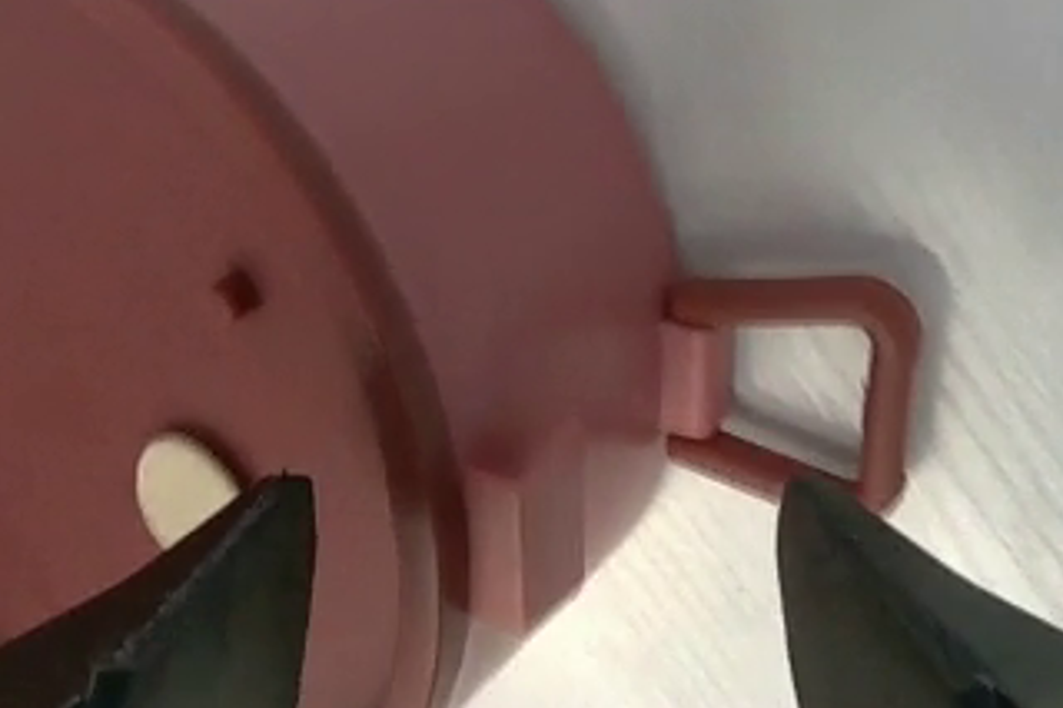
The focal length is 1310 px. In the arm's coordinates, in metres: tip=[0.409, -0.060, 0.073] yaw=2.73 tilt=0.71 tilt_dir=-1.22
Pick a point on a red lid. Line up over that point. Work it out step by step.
Red lid: at (24, 237)
Where the gripper would land: (732, 352)
Error right in the image ≈ -0.083 m
Error up in the image ≈ 0.020 m
Image right, in the arm's axes = (cos(yaw), sin(yaw)) = (cos(2.73), sin(2.73)) = (-0.916, 0.400)
Image up, in the arm's axes = (-sin(yaw), cos(yaw)) = (-0.400, -0.916)
Move = error right × image right + error up × image up = -0.083 × (-0.916, 0.400) + 0.020 × (-0.400, -0.916) = (0.068, -0.052) m
Goal = tip + move = (0.409, -0.060) + (0.068, -0.052) = (0.477, -0.112) m
Length of the move = √(0.068² + (-0.052)²) = 0.086 m
Lined up already (within 0.02 m)? 0.086 ≥ 0.02, so no
